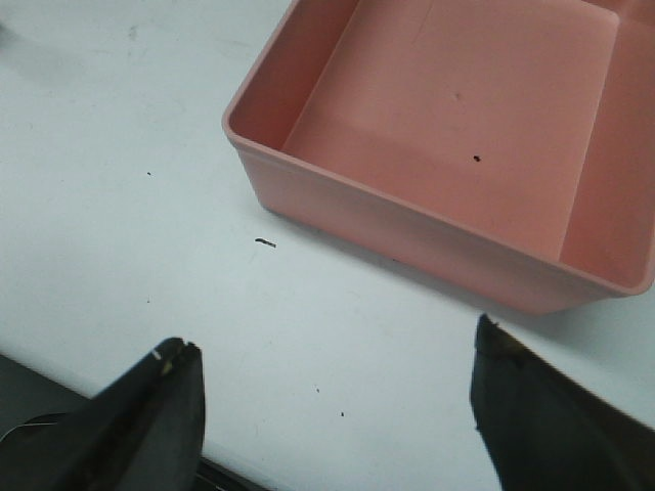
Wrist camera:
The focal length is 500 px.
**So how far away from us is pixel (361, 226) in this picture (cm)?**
31.8 centimetres

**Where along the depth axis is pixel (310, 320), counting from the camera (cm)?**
34.2 centimetres

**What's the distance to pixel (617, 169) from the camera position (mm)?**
337 millimetres

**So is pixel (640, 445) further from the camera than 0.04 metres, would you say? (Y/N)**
Y

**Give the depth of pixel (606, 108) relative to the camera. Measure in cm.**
39.7 centimetres

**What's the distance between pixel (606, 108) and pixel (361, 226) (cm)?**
23.1 centimetres

